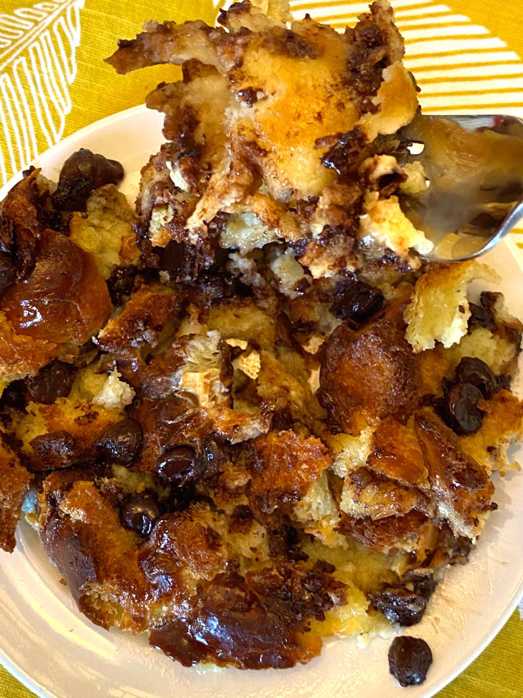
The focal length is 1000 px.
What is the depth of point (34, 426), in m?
0.261
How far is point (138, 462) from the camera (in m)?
0.258
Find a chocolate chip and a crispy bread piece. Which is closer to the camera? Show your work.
Chocolate chip: at (84, 178), depth ≈ 27.6 cm
Crispy bread piece: at (93, 551), depth ≈ 24.9 cm
Depths: 24.9 < 27.6
Closer: crispy bread piece
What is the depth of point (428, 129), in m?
0.240
